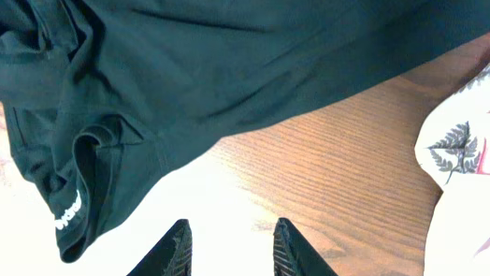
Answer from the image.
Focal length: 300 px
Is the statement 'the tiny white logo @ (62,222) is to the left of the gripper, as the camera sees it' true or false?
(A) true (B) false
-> A
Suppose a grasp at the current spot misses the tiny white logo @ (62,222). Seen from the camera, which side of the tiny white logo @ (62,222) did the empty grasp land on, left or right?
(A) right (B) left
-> A
